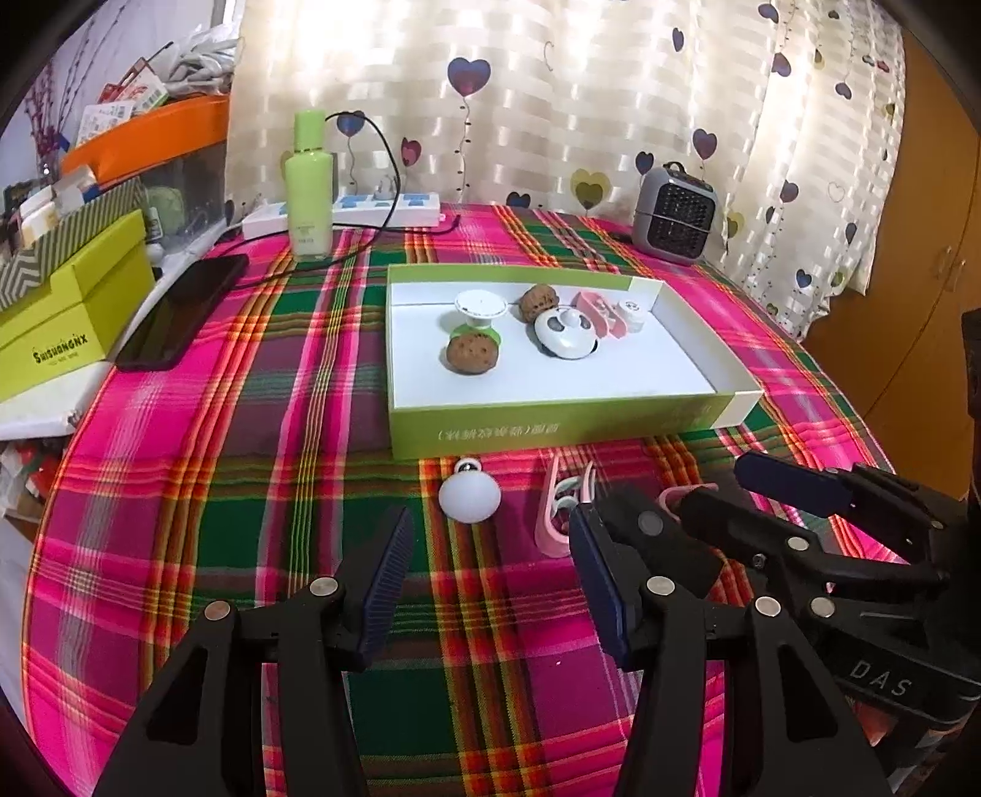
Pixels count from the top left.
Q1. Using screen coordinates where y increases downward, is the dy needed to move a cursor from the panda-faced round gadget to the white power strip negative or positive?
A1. Negative

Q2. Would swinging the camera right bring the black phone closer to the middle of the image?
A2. No

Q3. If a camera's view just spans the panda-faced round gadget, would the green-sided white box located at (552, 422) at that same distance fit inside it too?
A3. No

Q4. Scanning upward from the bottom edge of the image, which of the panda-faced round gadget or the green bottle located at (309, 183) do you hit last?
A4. The green bottle

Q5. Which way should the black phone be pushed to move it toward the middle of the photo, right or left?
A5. Right

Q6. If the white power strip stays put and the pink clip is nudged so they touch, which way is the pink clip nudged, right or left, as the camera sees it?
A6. Left

